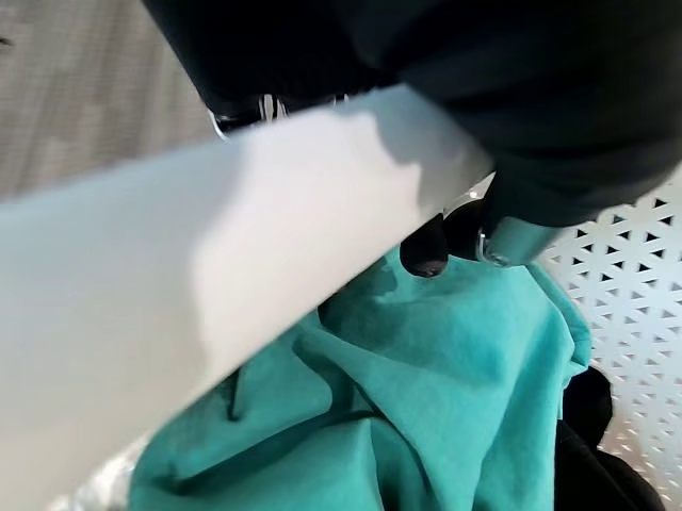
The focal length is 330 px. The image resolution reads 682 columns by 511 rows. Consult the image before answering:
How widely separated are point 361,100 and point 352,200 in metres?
0.018

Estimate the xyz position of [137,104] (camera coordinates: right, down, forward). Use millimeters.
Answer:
(-437, -355, 694)

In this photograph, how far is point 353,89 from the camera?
0.068 metres

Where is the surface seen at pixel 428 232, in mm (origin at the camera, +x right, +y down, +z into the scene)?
(26, -14, 107)

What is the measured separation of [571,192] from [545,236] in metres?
0.022

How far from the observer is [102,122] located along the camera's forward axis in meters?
0.646

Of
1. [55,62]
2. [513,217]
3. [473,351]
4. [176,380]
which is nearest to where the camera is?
[176,380]

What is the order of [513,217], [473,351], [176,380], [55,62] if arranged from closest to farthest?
1. [176,380]
2. [513,217]
3. [473,351]
4. [55,62]

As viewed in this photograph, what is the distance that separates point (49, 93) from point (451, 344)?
84.4cm

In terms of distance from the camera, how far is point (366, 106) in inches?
2.39

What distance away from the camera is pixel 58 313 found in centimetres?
4.2

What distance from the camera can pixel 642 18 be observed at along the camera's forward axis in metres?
0.042

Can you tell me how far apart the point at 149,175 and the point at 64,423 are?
35 millimetres

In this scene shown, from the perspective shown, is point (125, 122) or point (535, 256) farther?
point (125, 122)

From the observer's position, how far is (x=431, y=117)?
0.067 meters

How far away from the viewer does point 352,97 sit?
6.4cm

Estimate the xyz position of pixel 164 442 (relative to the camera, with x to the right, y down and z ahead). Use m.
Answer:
(-0.056, 0.051, 0.101)

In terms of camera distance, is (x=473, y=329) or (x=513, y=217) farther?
(x=473, y=329)

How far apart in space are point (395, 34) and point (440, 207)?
0.035 meters

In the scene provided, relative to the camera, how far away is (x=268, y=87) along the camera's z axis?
70 mm

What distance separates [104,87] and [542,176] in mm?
874

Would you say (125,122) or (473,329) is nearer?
(473,329)

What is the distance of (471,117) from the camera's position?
0.062 m
